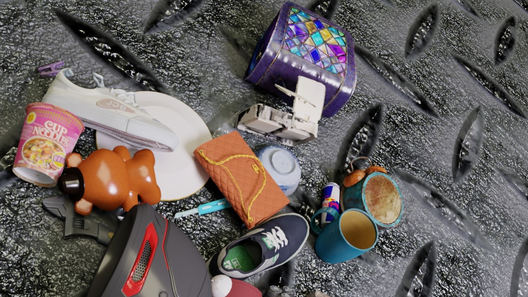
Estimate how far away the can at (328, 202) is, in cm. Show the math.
Opposite edges: (329, 182), (324, 226)
Actual size across the line of sight ≈ 8.9 cm
Size in pixels = √((329 − 324)² + (226 − 182)²) = 44 px
Focal length ≈ 520 px
Distance from the camera = focal length × actual size ÷ size in pixels = 520 × 8.9 ÷ 44 = 105.2 cm
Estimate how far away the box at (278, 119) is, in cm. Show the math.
Opposite edges: (239, 117), (321, 116)
Actual size across the line of sight ≈ 15.6 cm
Size in pixels = √((321 − 239)² + (117 − 116)²) = 82 px
Distance from the camera = focal length × actual size ÷ size in pixels = 520 × 15.6 ÷ 82 = 98.9 cm
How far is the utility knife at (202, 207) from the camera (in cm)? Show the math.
Opposite edges: (174, 217), (228, 202)
Actual size across the line of sight ≈ 10.3 cm
Size in pixels = √((228 − 174)² + (217 − 202)²) = 56 px
Distance from the camera = focal length × actual size ÷ size in pixels = 520 × 10.3 ÷ 56 = 95.6 cm
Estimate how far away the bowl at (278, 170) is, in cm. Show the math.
Opposite edges: (263, 147), (295, 190)
Actual size across the line of sight ≈ 10.6 cm
Size in pixels = √((295 − 263)² + (190 − 147)²) = 54 px
Distance from the camera = focal length × actual size ÷ size in pixels = 520 × 10.6 ÷ 54 = 102.1 cm
